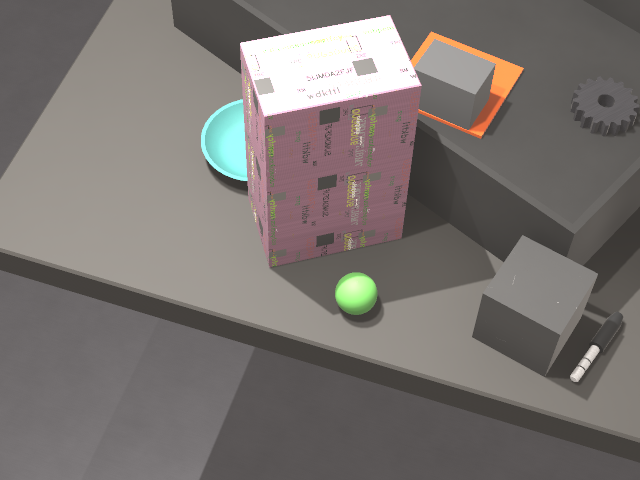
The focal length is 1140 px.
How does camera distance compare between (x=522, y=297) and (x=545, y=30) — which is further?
(x=545, y=30)

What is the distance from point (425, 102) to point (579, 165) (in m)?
0.124

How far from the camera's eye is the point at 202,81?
2.930 ft

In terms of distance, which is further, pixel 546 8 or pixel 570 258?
pixel 546 8

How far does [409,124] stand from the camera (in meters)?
0.706

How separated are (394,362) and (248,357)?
1059 mm

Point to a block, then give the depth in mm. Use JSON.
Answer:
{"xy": [453, 83], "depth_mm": 834}

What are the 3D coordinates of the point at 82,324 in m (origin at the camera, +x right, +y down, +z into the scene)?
(-0.380, 0.135, 1.822)

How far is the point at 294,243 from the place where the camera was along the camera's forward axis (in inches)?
30.57

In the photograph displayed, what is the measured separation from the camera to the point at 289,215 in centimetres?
74.9

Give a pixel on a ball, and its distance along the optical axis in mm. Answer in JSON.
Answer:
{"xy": [356, 293], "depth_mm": 750}

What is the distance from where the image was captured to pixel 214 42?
2.942 feet

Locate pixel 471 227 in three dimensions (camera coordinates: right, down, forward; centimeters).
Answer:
(10.7, -0.9, 80.1)

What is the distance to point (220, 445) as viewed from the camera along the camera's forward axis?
1705mm

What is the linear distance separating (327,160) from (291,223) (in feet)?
0.208

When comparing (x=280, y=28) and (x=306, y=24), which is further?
(x=306, y=24)

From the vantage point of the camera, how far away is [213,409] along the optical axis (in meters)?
1.739

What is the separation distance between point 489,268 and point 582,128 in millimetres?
151

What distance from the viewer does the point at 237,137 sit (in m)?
0.855
